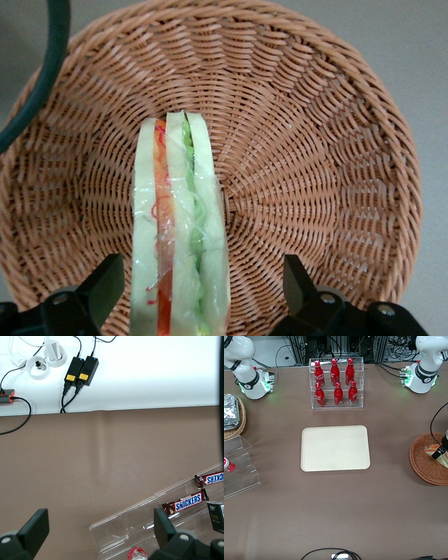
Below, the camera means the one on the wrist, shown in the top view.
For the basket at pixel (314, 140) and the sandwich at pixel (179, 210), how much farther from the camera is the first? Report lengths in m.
0.071
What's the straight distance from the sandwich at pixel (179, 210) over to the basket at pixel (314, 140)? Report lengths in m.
0.129
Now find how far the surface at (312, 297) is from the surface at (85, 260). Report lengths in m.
0.193
